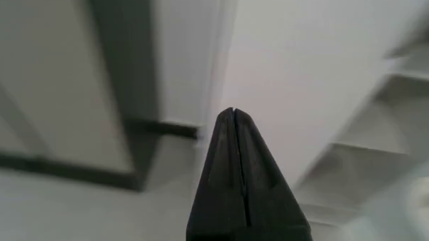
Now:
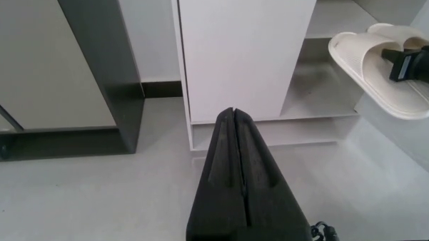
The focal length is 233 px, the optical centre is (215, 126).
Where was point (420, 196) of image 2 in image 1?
out of view
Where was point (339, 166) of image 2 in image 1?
out of view
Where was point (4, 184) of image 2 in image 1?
[7, 239]
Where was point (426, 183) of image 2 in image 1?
out of view
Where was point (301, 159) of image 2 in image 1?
out of view
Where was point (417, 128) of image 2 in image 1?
out of view
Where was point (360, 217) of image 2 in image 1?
out of view
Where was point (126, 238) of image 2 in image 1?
out of view
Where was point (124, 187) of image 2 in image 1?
out of view
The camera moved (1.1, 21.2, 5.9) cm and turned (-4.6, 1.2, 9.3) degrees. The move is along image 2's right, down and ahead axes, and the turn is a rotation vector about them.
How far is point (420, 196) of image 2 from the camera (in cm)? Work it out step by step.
Same point in image 1: out of view, so can't triangulate
Depth by eye ≈ 62.6 cm
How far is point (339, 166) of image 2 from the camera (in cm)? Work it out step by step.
Same point in image 1: out of view, so can't triangulate
Depth by eye ≈ 67.7 cm
